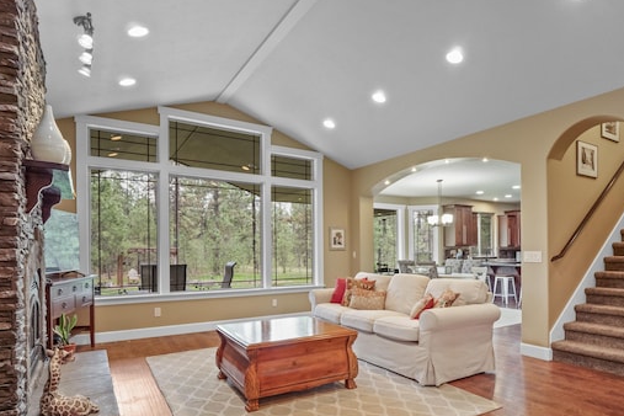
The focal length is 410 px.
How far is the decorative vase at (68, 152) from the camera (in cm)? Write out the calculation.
Edges: (66, 139), (66, 165)
True size ≈ 17.4 cm
Size in the image = 165 - 139 = 26 px
Distance = focal length · true size / size in the image = 410 · 17.4 / 26 = 274.4 cm
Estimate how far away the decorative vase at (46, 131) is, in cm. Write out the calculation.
Edges: (48, 104), (48, 162)
True size ≈ 37.9 cm
Size in the image = 162 - 104 = 58 px
Distance = focal length · true size / size in the image = 410 · 37.9 / 58 = 267.9 cm
